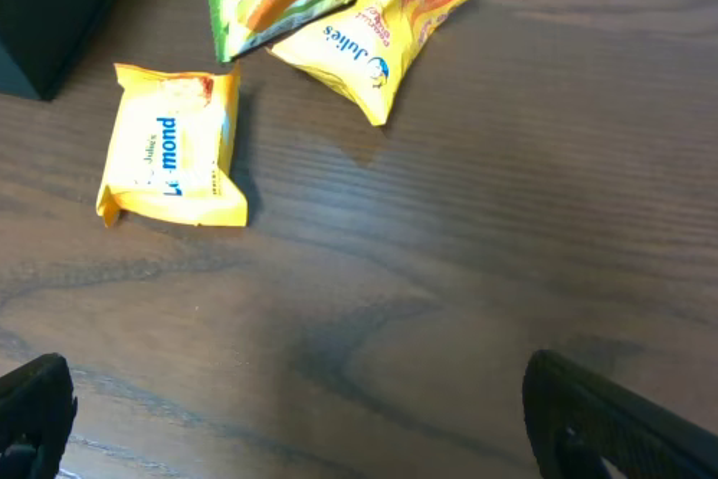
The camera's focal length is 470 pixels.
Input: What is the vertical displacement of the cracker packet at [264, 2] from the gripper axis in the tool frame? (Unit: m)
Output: Up: 0.073 metres
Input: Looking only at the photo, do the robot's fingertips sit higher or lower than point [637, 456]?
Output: Higher
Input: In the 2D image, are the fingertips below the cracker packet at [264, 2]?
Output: Yes
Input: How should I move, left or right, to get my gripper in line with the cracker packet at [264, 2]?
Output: Left
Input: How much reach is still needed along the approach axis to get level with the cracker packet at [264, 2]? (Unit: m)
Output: ~0.179 metres
